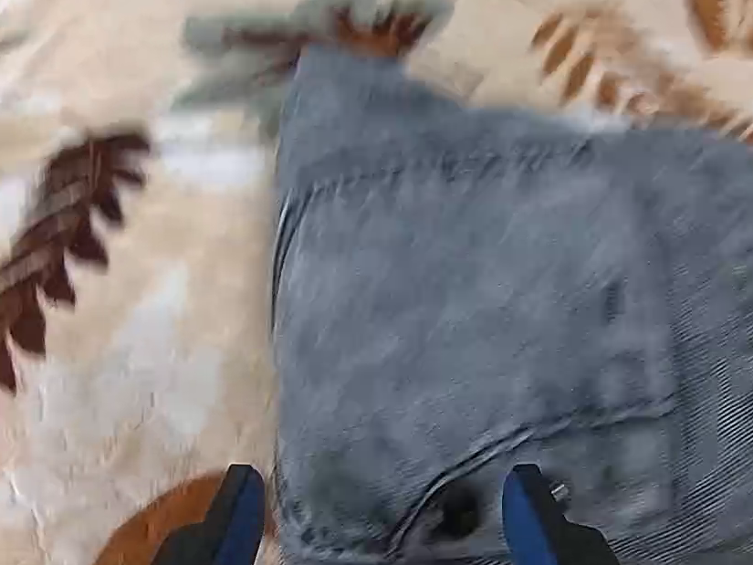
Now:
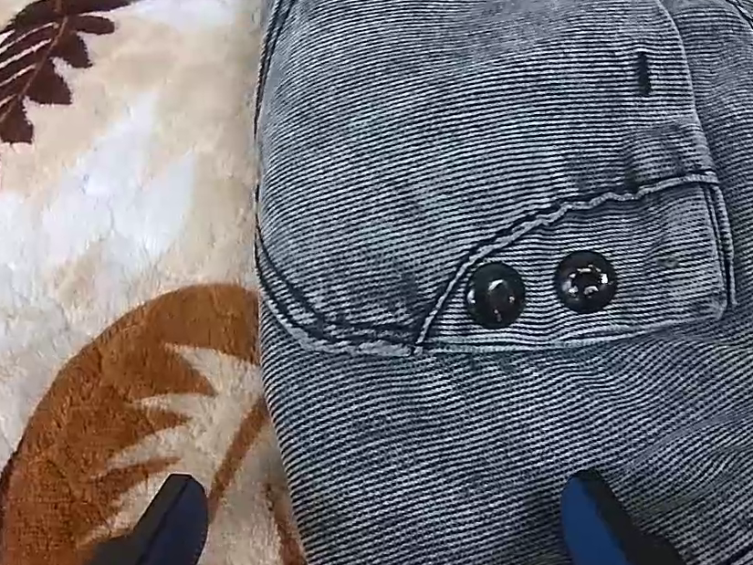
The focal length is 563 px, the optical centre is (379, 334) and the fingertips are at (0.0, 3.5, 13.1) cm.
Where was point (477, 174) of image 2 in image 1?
[449, 409]
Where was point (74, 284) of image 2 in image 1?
[122, 457]
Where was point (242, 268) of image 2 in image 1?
[265, 460]
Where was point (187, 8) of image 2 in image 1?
[214, 166]
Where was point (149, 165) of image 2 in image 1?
[182, 344]
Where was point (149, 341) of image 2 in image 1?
[188, 513]
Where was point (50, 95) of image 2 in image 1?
[89, 252]
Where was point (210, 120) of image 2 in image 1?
[236, 300]
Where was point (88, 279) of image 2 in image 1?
[134, 454]
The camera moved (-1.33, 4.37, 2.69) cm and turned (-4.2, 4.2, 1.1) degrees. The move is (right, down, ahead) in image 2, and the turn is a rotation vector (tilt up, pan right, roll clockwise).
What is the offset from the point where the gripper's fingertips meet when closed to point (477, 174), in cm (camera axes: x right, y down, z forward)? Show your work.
Match in image 1: (449, 409)
Lens distortion: small
Without the rotation = (449, 409) rotated by (4.2, -4.2, -1.1) degrees = (408, 366)
Parallax in y = 366 - 174 = 192 px
Pixels from centre = 366 - 334 = 32 px
Depth = (focal length * move down - pixels from centre * move ahead) / parallax = (563 * 4.37 - 32 * 2.69) / 192 = (2460.31 - 86.08) / 192 = 2374.23 / 192 = 12.4 cm
Right of the camera = (x - centre x) * depth / focal length = (477 - 379) * 12.4 / 563 = 2.2 cm
Down from the camera = (y - centre y) * depth / focal length = (174 - 334) * 12.4 / 563 = -3.5 cm
Offset = (right, down, depth) - fingertips = (2.2, -3.5, 12.4) - (0.0, 3.5, 13.1) = (2.2, -7.0, -0.7) cm
Would closing now pinch that exact spot? no
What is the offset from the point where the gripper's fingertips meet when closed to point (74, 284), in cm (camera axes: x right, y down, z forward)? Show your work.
Match in image 1: (122, 457)
Lens distortion: too large to triangulate
Estimated depth ~ 14.1 cm
Right of the camera ~ -8.6 cm
Down from the camera ~ -1.4 cm
Offset = (right, down, depth) - fingertips = (-8.6, -1.4, 14.1) - (0.0, 3.5, 13.1) = (-8.6, -4.9, 1.0) cm
Would closing now pinch that exact spot? no
